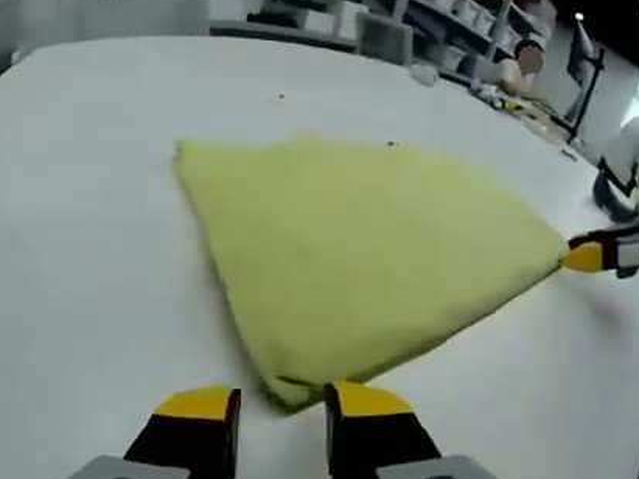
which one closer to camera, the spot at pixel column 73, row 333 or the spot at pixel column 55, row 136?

spot at pixel column 73, row 333

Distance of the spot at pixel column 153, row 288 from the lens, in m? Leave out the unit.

0.150

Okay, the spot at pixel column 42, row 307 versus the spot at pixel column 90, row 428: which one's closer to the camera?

spot at pixel column 90, row 428

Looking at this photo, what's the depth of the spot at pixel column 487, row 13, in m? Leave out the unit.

2.490

